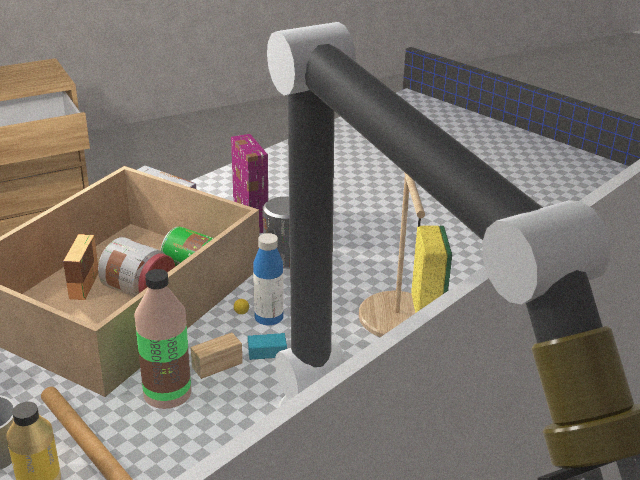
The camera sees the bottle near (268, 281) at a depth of one hundred forty-one centimetres.
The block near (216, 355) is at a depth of one hundred thirty-three centimetres.
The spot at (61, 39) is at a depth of three hundred seventy-nine centimetres.
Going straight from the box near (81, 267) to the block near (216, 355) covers thirty centimetres.
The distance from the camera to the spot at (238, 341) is one hundred thirty-five centimetres.
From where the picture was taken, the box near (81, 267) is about one hundred forty-seven centimetres away.
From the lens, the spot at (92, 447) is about one hundred eighteen centimetres away.
